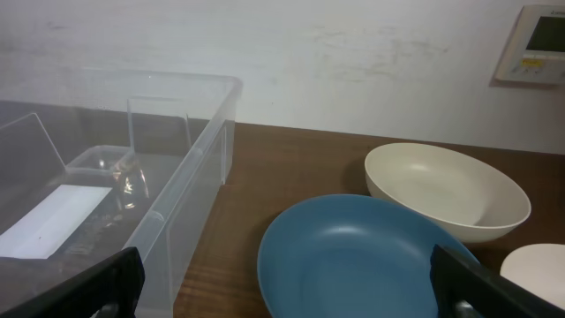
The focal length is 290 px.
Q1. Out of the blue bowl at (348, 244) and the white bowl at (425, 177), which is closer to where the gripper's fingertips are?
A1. The blue bowl.

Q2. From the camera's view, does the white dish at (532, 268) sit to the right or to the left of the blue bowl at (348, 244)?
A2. Right.

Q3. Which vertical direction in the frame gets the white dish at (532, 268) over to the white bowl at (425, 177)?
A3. Up.

